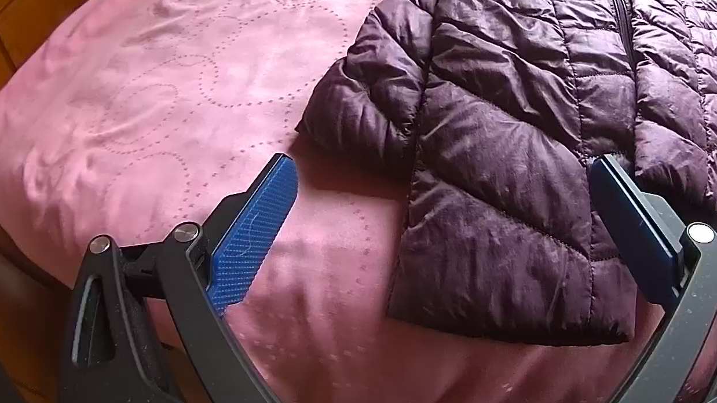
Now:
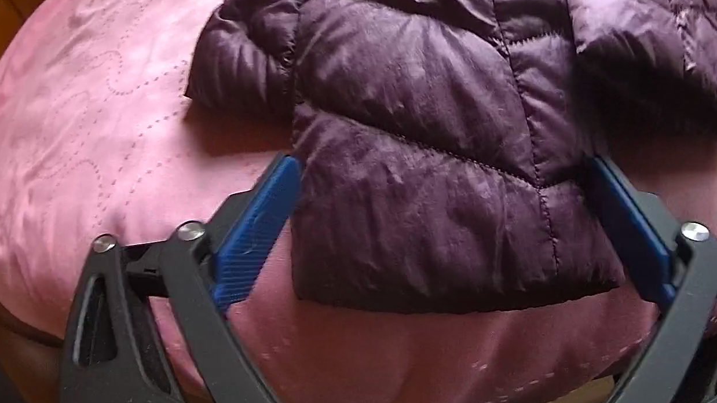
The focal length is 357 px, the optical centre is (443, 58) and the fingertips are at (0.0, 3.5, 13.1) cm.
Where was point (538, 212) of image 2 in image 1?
[586, 277]
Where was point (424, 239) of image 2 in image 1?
[508, 284]
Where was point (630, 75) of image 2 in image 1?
[667, 195]
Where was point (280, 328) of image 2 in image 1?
[358, 337]
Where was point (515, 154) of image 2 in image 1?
[579, 235]
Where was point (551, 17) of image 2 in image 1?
[620, 141]
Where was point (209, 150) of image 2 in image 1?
[314, 183]
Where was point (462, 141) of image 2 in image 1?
[545, 221]
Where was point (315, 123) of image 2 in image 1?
[436, 189]
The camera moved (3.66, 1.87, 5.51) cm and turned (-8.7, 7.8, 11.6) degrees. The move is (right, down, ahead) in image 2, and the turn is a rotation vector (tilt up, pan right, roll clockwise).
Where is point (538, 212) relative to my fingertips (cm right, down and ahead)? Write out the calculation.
Match in image 1: (586, 277)
Lens distortion: too large to triangulate
Depth ~ 11.3 cm
Right of the camera ~ 3.3 cm
Down from the camera ~ 5.4 cm
From the fingertips = (right, down, depth) - fingertips = (3.3, 5.4, 11.3) - (0.0, 3.5, 13.1) = (3.3, 1.9, -1.8) cm
Between the fingers? maybe
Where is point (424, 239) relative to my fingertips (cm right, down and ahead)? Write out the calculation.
Match in image 1: (508, 284)
Lens distortion: too large to triangulate
Depth ~ 11.3 cm
Right of the camera ~ -0.6 cm
Down from the camera ~ 6.3 cm
From the fingertips = (right, down, depth) - fingertips = (-0.6, 6.3, 11.3) - (0.0, 3.5, 13.1) = (-0.6, 2.8, -1.8) cm
Between the fingers? no
